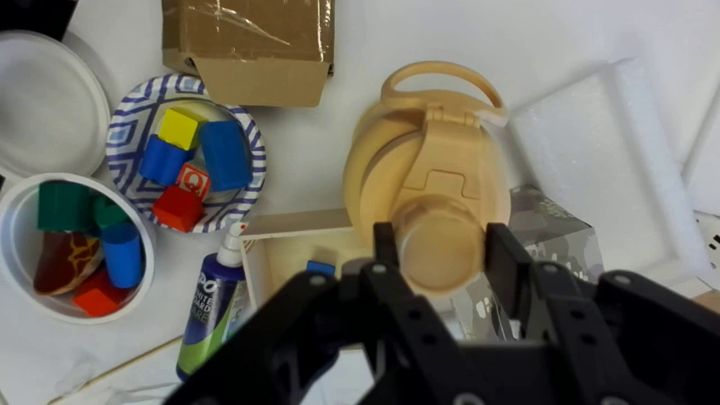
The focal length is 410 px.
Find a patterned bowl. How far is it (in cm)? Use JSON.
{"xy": [171, 90], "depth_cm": 36.8}
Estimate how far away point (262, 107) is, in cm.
39.5
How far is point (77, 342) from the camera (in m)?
0.475
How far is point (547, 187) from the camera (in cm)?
38.6
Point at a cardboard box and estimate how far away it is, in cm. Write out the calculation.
Location: (256, 44)
Edges: (163, 53), (333, 53)
Size in pixels = 333 - 163 = 170 px
Real size ≈ 14.3 cm
Distance from the camera = focal length · real size / size in pixels = 410 · 14.3 / 170 = 34.5 cm
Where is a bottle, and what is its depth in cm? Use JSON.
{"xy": [221, 300], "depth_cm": 41.0}
